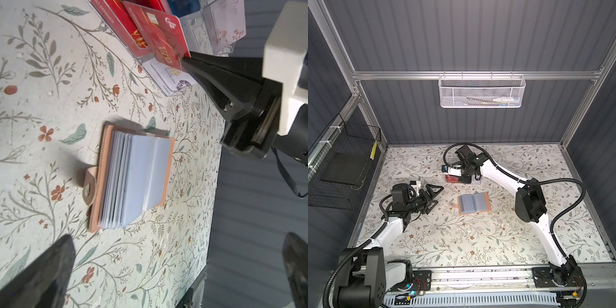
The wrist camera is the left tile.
Q: Which way, and how far, should the hand shift sideways to be centered on the red credit card at x=159, y=35? (Unit: m)
A: Left: 0.014 metres.
Q: The red credit card at x=159, y=35: still ahead of the fingertips after they advance 0.28 metres in the direction they face? (Y/N)
A: N.
Q: How far up or down in the gripper frame must the TCP shift to be aligned with the red credit card at x=159, y=35? (Unit: m)
A: Up: 0.070 metres.
